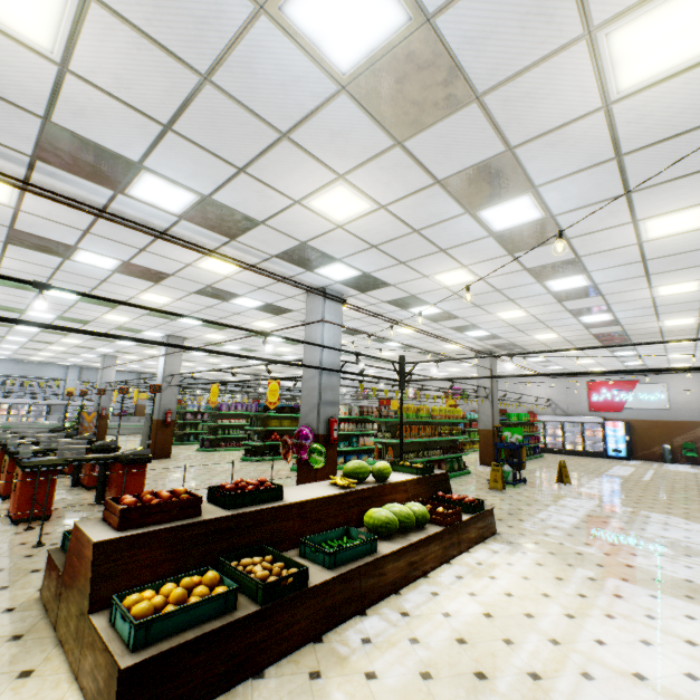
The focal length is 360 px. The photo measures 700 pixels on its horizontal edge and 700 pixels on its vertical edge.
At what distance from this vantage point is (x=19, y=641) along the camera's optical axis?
10.2 ft

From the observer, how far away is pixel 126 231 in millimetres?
6175

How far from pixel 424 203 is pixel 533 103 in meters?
1.82

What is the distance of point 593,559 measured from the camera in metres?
5.34

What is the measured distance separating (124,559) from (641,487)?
14390mm

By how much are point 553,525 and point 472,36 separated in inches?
310

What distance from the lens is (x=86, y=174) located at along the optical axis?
4.69m

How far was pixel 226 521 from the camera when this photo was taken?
3707 millimetres

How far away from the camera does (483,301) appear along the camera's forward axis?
30.4 feet

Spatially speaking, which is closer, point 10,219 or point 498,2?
point 498,2

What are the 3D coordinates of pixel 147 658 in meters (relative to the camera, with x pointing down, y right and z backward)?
(1.97, -1.29, -2.27)

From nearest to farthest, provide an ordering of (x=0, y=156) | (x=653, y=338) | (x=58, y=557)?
(x=58, y=557) < (x=0, y=156) < (x=653, y=338)

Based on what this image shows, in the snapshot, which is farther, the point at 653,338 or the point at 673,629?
the point at 653,338

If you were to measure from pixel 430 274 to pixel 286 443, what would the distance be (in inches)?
194

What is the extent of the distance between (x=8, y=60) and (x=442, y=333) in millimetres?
11800

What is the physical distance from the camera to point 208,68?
317 cm

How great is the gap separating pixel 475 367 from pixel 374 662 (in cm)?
2011

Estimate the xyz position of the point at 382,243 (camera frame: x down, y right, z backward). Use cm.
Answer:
(-187, 57, -631)

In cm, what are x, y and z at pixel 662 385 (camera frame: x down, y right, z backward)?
(195, 1706, -1947)

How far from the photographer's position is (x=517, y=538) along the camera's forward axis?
6177 millimetres

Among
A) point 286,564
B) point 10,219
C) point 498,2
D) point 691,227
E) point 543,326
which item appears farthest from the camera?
point 543,326

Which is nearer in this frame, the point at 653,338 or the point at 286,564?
the point at 286,564

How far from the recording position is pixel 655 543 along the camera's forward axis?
6.18 meters
